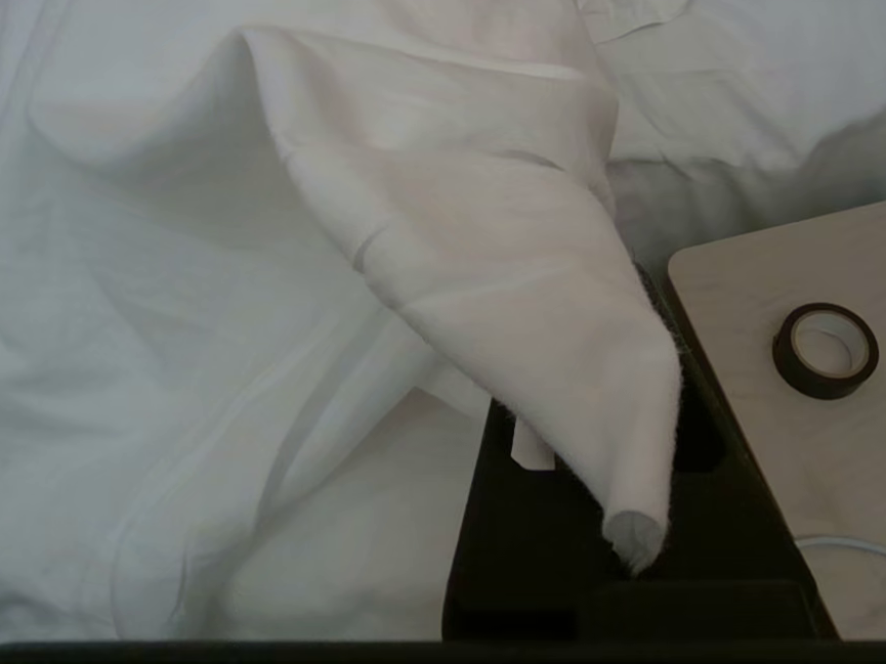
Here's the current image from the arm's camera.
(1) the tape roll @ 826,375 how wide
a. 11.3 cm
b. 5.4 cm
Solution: b
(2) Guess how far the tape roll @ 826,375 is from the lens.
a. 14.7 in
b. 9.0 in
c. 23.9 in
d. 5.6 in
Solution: a
